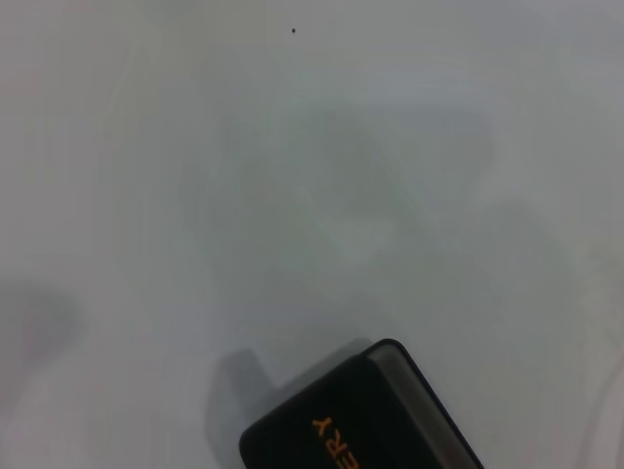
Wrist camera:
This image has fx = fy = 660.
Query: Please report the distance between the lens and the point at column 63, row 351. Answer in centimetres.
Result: 25.0 centimetres
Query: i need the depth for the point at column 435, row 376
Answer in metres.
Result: 0.283 metres
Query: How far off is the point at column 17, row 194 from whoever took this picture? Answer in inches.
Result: 10.5 inches
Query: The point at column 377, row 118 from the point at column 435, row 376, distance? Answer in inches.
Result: 4.9 inches
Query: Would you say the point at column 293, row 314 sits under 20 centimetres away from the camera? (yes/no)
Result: No
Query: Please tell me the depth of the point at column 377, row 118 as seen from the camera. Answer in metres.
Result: 0.323 metres
